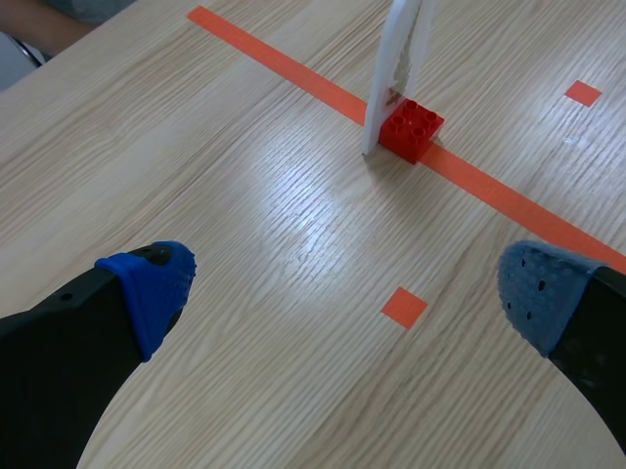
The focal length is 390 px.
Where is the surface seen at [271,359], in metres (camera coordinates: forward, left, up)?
(0.223, 0.026, -0.068)

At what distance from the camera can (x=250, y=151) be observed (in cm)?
28.2

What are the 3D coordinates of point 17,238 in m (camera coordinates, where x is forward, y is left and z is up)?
(0.272, 0.214, 0.002)

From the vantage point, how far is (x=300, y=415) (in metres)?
0.210

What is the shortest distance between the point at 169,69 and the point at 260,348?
9.77 inches

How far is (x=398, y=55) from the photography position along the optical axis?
0.203m

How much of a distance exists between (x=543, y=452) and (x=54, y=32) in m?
0.621

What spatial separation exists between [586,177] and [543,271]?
20.8 centimetres

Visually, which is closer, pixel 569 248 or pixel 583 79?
pixel 569 248

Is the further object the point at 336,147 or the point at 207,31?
the point at 207,31

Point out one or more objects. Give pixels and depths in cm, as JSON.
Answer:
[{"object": "tape square", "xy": [403, 306], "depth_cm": 22.7}]

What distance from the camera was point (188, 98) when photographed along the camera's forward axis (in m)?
0.309

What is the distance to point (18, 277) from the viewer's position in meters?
0.260

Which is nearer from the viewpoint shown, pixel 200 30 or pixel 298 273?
pixel 298 273

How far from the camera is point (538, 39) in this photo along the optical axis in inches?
11.73

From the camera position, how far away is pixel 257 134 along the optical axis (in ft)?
0.943

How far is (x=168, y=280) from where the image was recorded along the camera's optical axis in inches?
3.84

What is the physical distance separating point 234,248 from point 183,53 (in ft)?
0.639
